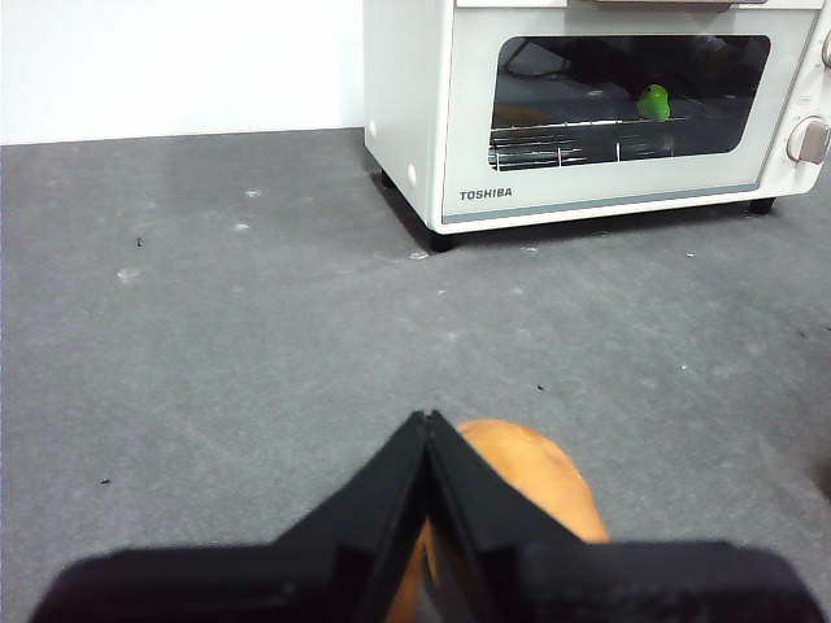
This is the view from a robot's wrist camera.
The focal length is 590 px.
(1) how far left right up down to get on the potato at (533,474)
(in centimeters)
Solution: right by 3.6 centimeters / down by 5.4 centimeters
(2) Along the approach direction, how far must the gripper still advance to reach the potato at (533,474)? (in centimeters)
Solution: 6.7 centimeters
